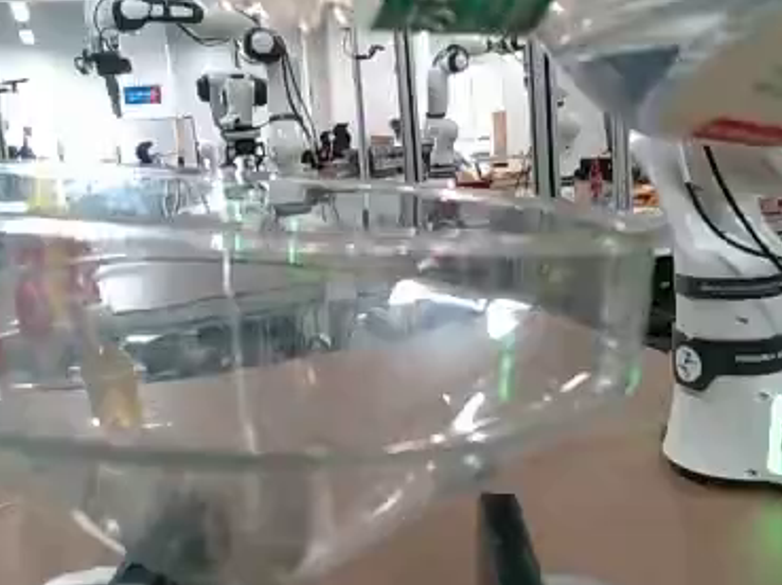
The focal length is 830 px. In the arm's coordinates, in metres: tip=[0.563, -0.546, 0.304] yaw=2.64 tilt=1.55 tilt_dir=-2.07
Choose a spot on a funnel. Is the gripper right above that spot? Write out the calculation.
Funnel: pixel (208, 355)
Where the gripper would land: below the image
Gap right in the image ≈ -0.007 m
Gap up in the image ≈ -0.053 m (measured parallel to the ground, though from here the point appears above the landing spot)
Image right, in the arm's axes = (cos(yaw), sin(yaw)) = (cos(2.64), sin(2.64)) = (-0.877, 0.481)
Image up, in the arm's axes = (-sin(yaw), cos(yaw)) = (-0.481, -0.877)
Move = gap right × image right + gap up × image up = -0.007 × (-0.877, 0.481) + (-0.053) × (-0.481, -0.877) = (0.032, 0.043) m
Target = tip + move = (0.563, -0.546) + (0.032, 0.043) = (0.595, -0.503) m
Length of the move = √(0.032² + 0.043²) = 0.054 m
Lined up (within 0.02 m)? 0.054 ≥ 0.02, so no
